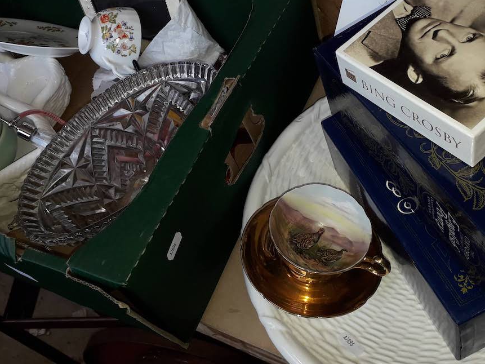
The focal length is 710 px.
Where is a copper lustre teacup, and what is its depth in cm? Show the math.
Position in the image: (324, 232)
Opposite edges: (275, 206), (388, 269)
Apparent size = sqrt((388 - 275)^2 + (269 - 206)^2) = 129 px
True size ≈ 11.7 cm
Distance = focal length * true size / apparent size = 710 * 11.7 / 129 = 64.4 cm
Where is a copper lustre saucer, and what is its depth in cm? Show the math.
Position in the image: (301, 282)
Opposite edges: (240, 248), (363, 303)
Apparent size = sqrt((363 - 240)^2 + (303 - 248)^2) = 135 px
True size ≈ 12.1 cm
Distance = focal length * true size / apparent size = 710 * 12.1 / 135 = 63.6 cm
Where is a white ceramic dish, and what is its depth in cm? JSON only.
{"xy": [26, 36], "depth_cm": 89.4}
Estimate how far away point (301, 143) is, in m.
0.744
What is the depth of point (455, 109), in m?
0.505
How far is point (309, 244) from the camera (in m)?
0.639
